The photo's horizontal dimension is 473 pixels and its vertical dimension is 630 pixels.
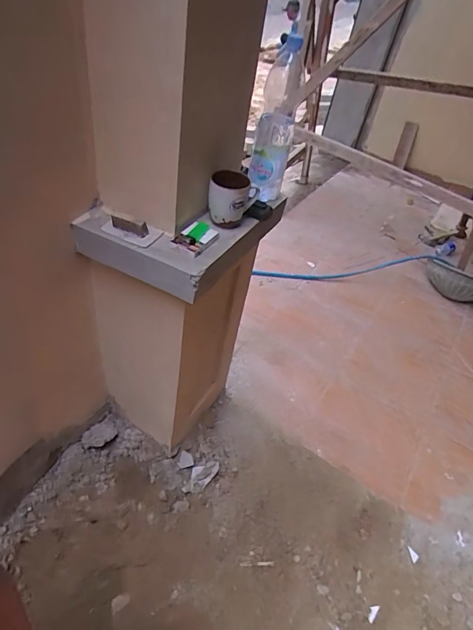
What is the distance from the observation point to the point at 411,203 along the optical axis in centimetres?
254.8

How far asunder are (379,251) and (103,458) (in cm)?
164.1

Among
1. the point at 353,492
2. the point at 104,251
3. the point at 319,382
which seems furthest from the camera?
the point at 319,382

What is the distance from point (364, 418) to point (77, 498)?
3.231 ft

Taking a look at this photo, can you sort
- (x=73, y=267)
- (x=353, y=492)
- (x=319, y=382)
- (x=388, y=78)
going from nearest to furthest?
(x=73, y=267)
(x=353, y=492)
(x=319, y=382)
(x=388, y=78)

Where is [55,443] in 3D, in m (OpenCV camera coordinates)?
(-0.503, 0.359, 1.155)

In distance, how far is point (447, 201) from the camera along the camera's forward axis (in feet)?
6.240

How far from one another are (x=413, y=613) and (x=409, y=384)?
2.551 feet

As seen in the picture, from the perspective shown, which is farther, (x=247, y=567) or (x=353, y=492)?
(x=353, y=492)

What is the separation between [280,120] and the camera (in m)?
0.862

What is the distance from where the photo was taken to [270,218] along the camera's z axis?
946 millimetres

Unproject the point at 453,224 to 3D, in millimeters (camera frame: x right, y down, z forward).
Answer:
(1301, -545, 2491)

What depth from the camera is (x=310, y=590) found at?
3.759 ft

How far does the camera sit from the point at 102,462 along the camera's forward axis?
124.5 cm

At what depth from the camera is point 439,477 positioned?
1.377 meters

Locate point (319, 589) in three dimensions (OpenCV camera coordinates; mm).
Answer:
(229, 762, 1150)

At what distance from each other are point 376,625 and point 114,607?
26.78 inches

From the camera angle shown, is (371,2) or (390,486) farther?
(371,2)

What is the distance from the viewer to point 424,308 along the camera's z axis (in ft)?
6.197

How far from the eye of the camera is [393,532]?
123.6cm

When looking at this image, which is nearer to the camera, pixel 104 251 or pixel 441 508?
pixel 104 251

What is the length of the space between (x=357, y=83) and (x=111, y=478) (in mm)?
2403

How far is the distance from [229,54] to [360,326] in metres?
1.358
